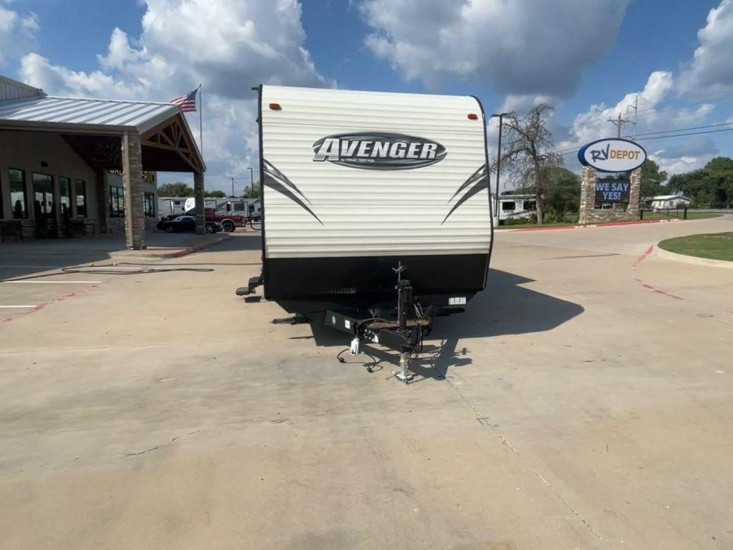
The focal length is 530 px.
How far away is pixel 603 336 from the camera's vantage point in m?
7.18

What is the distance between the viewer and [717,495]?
3247 millimetres

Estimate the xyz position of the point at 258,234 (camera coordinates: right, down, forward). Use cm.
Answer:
(-733, -280, 3648)

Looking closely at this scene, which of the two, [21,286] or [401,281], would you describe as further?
[21,286]

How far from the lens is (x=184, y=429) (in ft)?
14.3

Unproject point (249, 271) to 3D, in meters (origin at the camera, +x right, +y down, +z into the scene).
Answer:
(-3.16, -0.11, 14.53)

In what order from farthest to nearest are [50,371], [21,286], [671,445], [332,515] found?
1. [21,286]
2. [50,371]
3. [671,445]
4. [332,515]

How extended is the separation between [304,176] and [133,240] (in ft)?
51.6

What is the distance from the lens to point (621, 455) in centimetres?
380

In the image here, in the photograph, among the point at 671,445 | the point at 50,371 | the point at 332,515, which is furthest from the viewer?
the point at 50,371

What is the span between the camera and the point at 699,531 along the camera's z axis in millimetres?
2903

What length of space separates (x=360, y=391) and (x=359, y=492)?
1815 mm

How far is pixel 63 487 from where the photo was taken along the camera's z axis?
3486 millimetres

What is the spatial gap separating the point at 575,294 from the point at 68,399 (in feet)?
29.2

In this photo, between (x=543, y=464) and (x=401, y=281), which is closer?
(x=543, y=464)

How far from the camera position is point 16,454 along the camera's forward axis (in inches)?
156

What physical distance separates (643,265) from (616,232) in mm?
15501

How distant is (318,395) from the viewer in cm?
510

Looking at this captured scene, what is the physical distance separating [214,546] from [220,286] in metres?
9.21

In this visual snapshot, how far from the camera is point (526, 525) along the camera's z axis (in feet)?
9.85

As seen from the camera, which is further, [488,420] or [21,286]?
[21,286]

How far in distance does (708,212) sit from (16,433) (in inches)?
2840

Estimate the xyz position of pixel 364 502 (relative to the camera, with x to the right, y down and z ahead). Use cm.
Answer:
(-1, 141, 327)
